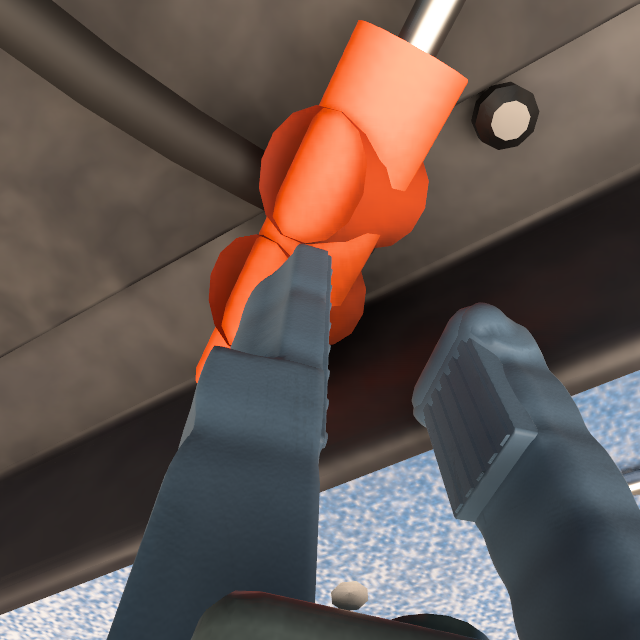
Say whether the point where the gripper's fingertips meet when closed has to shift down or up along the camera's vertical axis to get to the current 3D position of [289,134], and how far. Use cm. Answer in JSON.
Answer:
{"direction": "up", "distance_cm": 5.0}

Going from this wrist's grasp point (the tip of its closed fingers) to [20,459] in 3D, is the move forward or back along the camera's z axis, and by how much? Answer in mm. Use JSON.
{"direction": "forward", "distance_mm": 127}

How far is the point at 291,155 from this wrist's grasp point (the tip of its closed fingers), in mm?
51

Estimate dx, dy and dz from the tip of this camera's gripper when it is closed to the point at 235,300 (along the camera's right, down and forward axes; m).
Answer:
(-0.026, -0.002, 0.025)

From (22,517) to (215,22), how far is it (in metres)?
0.210

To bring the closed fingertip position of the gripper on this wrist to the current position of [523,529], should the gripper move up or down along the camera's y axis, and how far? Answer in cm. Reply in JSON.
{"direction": "down", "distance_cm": 4.4}

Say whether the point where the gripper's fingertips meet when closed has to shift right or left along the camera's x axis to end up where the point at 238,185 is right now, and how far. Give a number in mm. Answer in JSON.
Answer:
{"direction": "left", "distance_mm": 24}

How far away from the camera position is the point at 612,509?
95mm

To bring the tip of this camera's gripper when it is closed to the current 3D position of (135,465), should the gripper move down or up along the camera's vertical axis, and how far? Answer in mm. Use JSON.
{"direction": "down", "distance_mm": 62}

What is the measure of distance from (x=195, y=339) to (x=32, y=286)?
0.216 feet

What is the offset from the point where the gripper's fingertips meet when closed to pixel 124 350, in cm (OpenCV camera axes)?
(-8.4, 1.7, 9.2)

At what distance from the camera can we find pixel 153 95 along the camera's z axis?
0.491 ft

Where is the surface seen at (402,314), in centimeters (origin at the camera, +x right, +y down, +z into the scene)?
(3.1, -0.2, 20.9)

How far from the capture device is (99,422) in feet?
0.869

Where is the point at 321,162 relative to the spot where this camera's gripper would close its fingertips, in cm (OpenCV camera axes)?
(0.1, -3.8, 0.1)

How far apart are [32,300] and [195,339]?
0.212 ft

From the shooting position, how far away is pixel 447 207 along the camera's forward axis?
0.681ft

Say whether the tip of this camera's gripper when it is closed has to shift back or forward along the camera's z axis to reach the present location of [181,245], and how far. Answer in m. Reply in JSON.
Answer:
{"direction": "forward", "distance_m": 0.055}

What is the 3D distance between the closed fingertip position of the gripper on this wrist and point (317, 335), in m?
0.044

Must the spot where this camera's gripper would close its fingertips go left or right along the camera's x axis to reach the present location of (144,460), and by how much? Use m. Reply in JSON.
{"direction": "left", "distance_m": 0.069}
